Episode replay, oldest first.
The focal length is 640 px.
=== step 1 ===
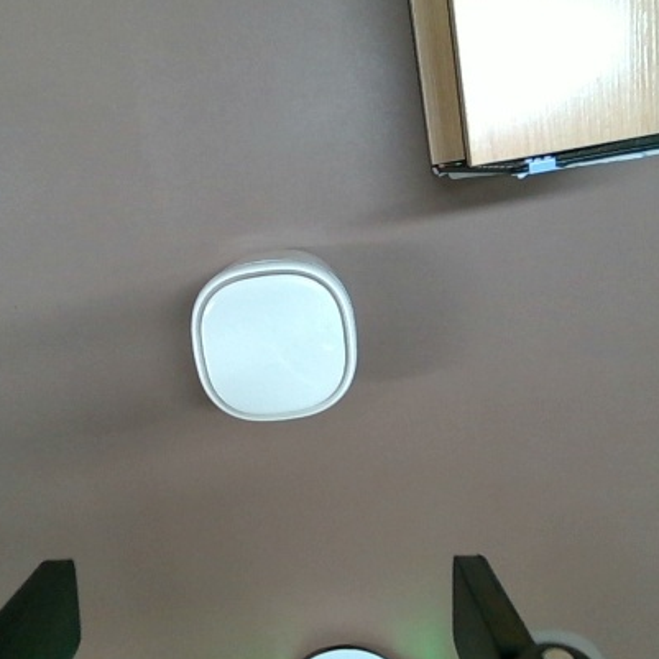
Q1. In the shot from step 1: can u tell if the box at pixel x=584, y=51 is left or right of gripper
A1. Right.

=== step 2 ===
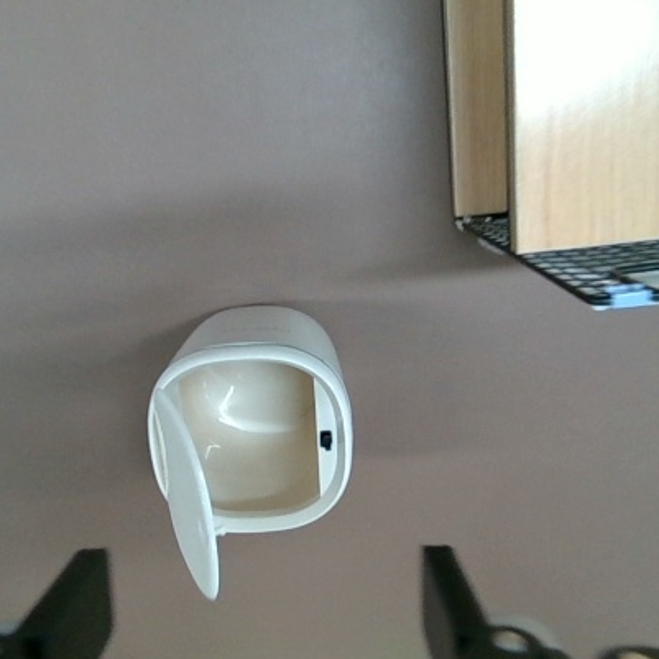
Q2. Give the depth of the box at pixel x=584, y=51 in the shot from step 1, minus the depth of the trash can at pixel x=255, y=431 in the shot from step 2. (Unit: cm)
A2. -10.5 cm.

